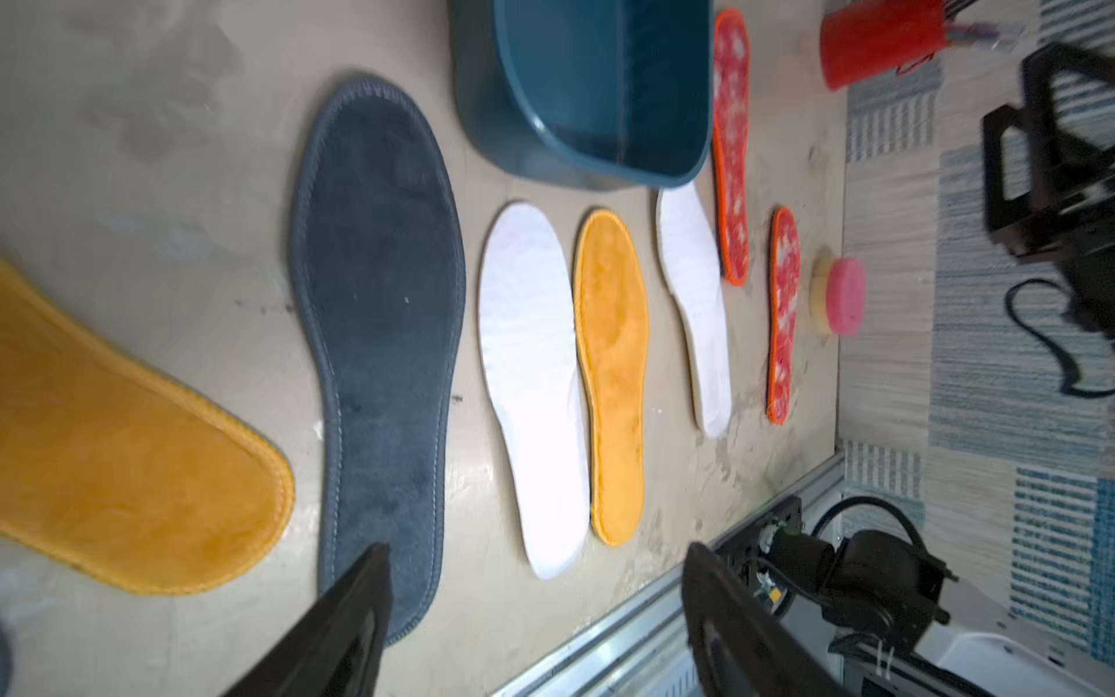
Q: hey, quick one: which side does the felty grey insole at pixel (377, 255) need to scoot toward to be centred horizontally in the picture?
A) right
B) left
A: A)
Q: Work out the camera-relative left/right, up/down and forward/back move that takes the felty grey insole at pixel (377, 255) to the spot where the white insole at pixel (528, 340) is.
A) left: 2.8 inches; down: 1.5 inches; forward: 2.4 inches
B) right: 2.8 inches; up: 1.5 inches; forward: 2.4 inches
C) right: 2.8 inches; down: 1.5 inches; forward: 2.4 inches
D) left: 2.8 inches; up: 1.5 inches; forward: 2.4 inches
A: C)
